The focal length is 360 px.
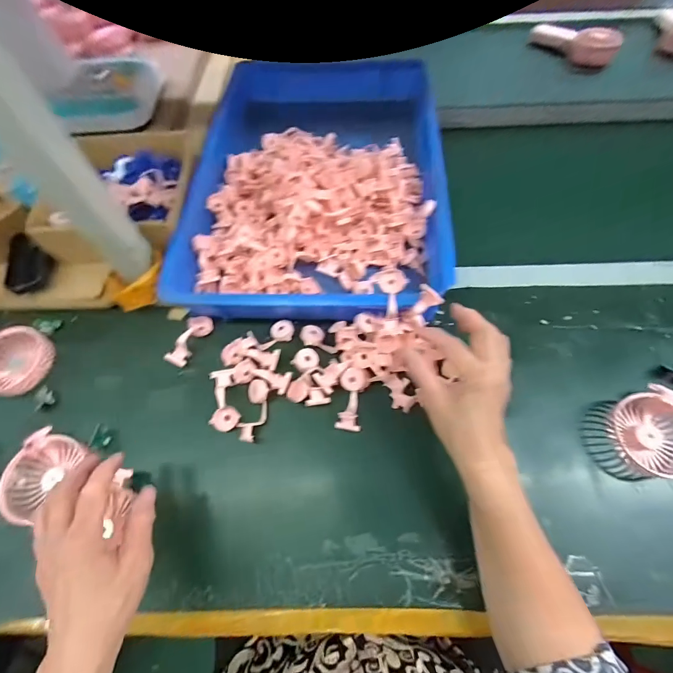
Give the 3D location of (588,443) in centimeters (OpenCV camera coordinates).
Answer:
(30.3, 12.8, 42.8)

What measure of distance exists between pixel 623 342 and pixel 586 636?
1.169 feet

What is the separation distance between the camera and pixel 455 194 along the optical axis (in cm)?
133.7

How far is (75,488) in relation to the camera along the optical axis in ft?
1.037

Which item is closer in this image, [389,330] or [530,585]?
[530,585]

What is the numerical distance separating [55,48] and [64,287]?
1.578 feet

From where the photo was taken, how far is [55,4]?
724mm

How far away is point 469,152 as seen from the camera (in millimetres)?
1224

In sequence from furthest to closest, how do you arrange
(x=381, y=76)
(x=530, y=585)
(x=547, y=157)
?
(x=547, y=157)
(x=381, y=76)
(x=530, y=585)

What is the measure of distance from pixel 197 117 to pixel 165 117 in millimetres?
61

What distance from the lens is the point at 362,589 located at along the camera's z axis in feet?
1.207

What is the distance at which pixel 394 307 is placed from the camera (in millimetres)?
418

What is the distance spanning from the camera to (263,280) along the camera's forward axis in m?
0.478

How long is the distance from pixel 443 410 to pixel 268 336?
0.256m

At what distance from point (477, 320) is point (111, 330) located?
0.478m

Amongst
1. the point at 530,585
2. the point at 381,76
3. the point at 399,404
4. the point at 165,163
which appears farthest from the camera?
the point at 381,76

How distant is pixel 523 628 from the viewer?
0.993ft

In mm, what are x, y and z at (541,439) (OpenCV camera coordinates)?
(281, 142, 491)

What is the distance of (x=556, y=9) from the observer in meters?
0.967

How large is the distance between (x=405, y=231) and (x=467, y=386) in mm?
277

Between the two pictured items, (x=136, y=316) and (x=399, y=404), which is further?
(x=136, y=316)

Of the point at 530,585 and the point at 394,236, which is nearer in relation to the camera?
the point at 530,585

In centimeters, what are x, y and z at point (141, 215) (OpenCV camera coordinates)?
(-28.3, -17.5, 51.8)
